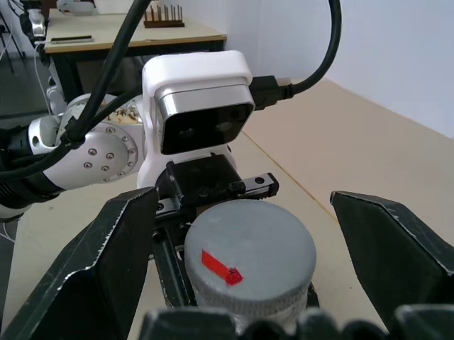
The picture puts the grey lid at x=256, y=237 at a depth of 103 mm.
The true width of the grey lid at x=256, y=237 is 45 mm.
